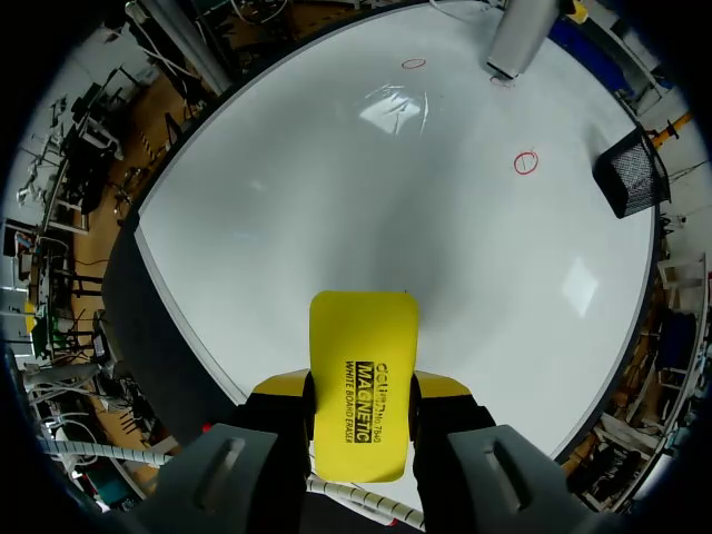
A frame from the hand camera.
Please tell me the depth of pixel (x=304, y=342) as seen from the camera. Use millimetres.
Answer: 168
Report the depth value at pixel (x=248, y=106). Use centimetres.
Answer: 19.7
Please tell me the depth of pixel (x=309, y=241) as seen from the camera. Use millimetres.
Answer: 175
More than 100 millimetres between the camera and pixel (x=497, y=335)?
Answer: yes
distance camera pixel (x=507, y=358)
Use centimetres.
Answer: 15.4
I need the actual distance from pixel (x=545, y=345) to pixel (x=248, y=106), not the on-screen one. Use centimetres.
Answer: 39.0
